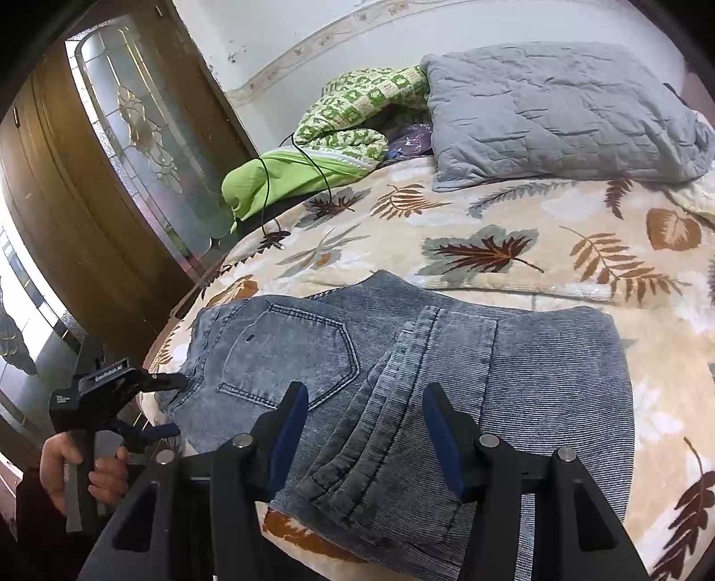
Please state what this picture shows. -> The picture shows a pair of folded grey denim trousers on a bed, viewed from above a pair of black gripper jaws, with a hand holding a similar device at the left.
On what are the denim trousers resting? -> The denim trousers are resting on a bed covering with a leaf pattern.
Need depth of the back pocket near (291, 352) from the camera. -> Roughly 25.0 centimetres
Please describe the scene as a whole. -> The scene is an indoor room with a bed, on which a grey quilted pillow and green patterned fabric lie towards the back. A brown wooden door with decorative glass panels stands at the left, beside a pale wall with a border strip. In the foreground, black gripper jaws extend towards denim clothing, and a hand grips a black handheld device at the left.
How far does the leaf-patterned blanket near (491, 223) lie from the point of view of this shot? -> Roughly 33.6 centimetres
